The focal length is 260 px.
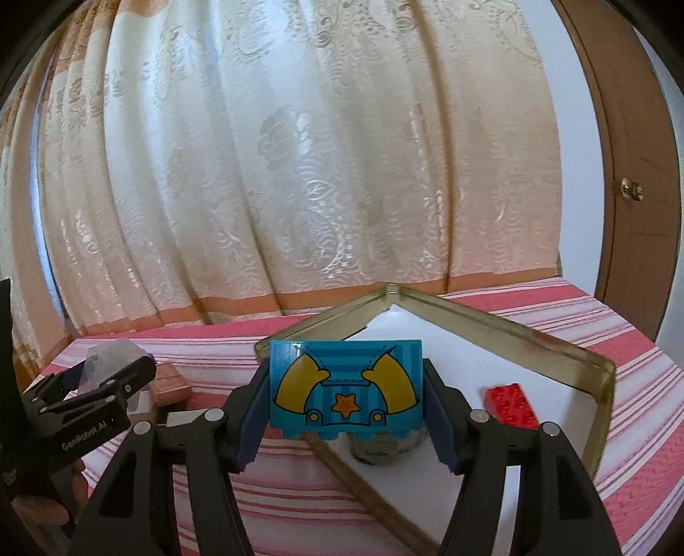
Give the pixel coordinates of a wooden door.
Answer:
(629, 171)

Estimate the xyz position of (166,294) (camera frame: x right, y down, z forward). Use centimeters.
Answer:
(-31.2, 0.0, 38.3)

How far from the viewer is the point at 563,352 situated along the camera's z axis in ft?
0.56

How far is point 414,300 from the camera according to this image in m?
0.32

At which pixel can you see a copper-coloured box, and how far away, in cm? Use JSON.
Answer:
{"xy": [171, 383], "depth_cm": 22.4}

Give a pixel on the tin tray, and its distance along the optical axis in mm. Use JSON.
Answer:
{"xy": [499, 327], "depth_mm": 230}

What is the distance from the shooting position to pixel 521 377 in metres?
0.20

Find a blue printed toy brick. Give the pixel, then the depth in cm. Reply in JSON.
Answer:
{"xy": [346, 385], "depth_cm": 9.6}

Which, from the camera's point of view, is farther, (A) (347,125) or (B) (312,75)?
(A) (347,125)

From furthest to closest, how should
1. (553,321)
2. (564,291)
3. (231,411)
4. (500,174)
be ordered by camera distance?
(564,291) → (500,174) → (553,321) → (231,411)

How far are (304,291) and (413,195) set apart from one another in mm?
216

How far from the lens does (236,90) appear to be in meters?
0.28

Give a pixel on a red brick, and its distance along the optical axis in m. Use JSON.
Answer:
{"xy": [511, 404], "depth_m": 0.158}

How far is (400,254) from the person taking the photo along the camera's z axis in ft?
1.26

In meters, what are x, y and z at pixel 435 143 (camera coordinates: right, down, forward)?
(0.124, -0.208, 0.302)

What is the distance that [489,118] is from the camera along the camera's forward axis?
26.9 centimetres

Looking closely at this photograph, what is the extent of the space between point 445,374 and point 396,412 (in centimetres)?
16.6

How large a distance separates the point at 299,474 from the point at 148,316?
43.4 centimetres

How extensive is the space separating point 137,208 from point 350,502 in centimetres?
46.7

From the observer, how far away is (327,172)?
12.37 inches

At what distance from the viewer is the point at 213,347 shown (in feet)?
1.14

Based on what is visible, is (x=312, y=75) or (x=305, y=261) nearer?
(x=312, y=75)
